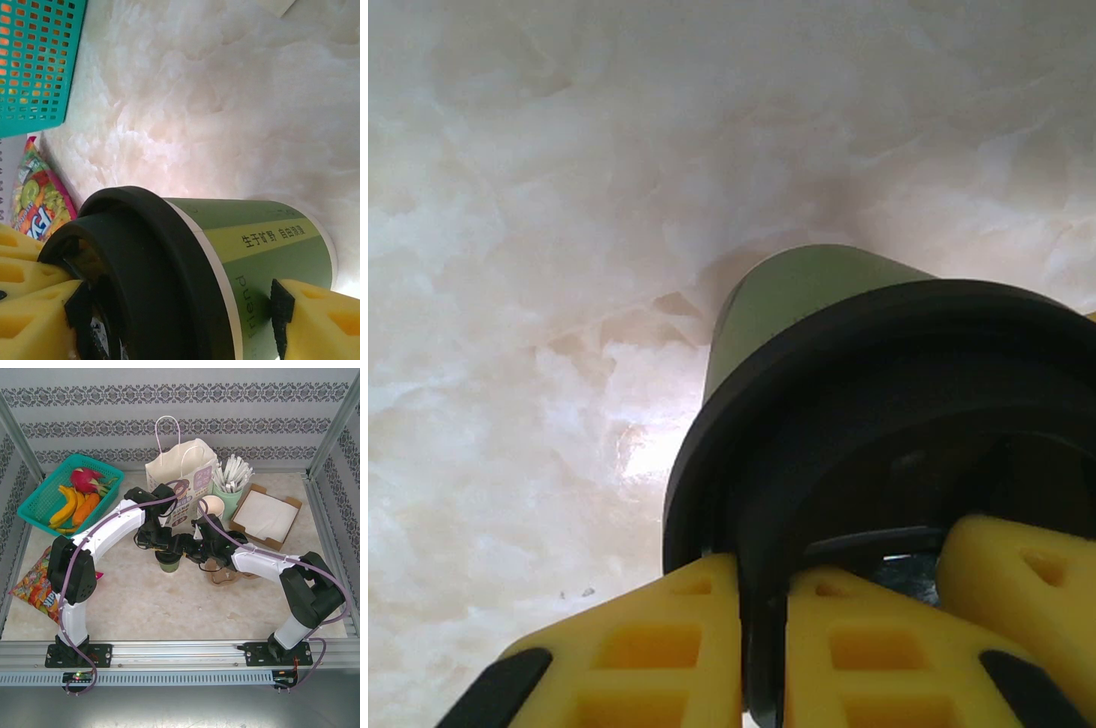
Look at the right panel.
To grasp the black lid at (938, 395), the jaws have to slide right.
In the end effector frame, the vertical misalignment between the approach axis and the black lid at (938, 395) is 3.6cm up.
